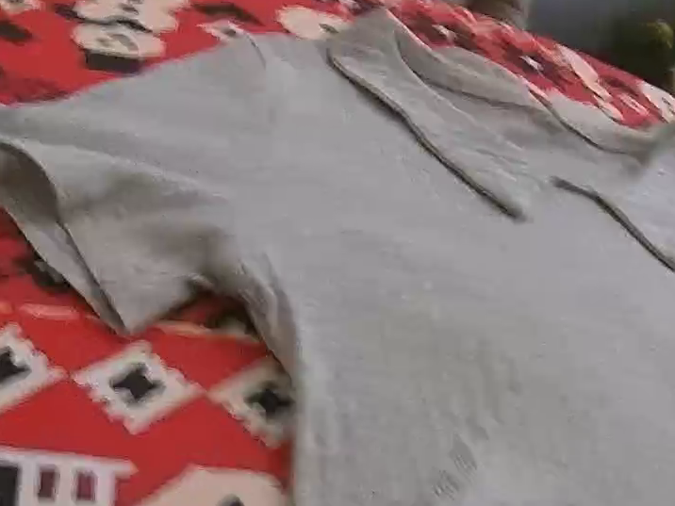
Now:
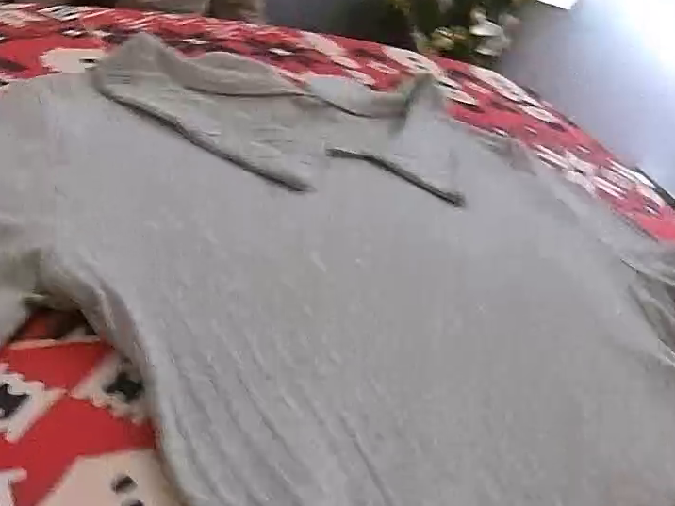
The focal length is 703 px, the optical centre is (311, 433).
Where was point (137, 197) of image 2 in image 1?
[340, 190]
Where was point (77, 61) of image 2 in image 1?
[316, 26]
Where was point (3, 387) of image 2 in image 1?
[139, 369]
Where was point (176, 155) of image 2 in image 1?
[394, 152]
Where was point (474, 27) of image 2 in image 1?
out of view
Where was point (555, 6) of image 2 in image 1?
out of view
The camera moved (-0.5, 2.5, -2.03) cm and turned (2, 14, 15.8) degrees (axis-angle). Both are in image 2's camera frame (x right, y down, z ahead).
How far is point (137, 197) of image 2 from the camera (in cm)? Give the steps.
Match in image 1: (340, 190)
Lens distortion: too large to triangulate
Depth by eye ≈ 31.6 cm
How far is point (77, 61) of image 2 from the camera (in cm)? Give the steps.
Match in image 1: (316, 26)
Lens distortion: too large to triangulate
Depth by eye ≈ 41.8 cm
